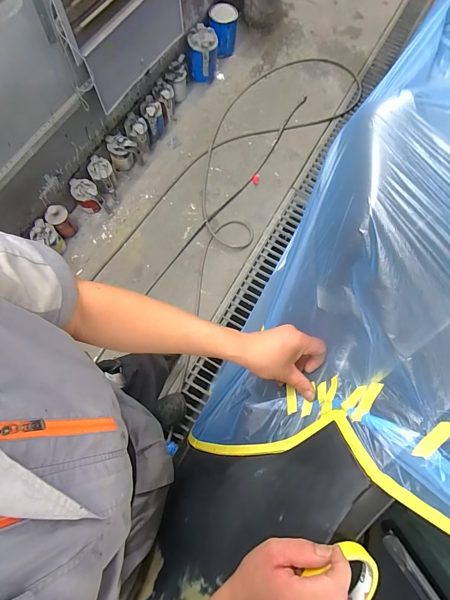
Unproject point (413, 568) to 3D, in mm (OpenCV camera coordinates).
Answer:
(200, 285, 339)

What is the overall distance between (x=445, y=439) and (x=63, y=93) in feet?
5.146

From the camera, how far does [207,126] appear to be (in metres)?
1.811

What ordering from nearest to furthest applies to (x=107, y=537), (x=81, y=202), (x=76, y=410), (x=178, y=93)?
(x=76, y=410) < (x=107, y=537) < (x=81, y=202) < (x=178, y=93)

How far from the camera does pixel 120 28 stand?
1.344 m

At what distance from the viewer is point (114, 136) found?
5.192 ft

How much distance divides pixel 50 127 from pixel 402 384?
1502 mm

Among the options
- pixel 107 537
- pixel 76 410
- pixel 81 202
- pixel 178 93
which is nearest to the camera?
pixel 76 410

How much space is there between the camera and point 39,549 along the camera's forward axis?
0.228 meters

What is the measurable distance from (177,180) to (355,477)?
163.1cm

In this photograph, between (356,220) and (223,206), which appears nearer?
(356,220)

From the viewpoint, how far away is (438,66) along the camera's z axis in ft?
2.156

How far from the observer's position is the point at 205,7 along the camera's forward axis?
6.081ft

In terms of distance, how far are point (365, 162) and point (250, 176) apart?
1.437 meters

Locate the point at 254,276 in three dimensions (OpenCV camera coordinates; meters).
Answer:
(0.146, -0.115, 1.572)

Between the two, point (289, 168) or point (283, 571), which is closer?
point (283, 571)

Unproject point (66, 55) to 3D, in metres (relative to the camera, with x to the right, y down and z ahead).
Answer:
(-0.589, -0.910, 1.172)

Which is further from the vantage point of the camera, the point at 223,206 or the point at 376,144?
the point at 223,206

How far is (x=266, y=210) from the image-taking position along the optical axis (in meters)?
1.661

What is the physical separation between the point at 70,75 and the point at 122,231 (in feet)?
2.141

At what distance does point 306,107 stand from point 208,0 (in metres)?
0.850

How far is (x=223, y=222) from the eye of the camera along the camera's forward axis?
5.338 ft

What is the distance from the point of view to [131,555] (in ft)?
1.418
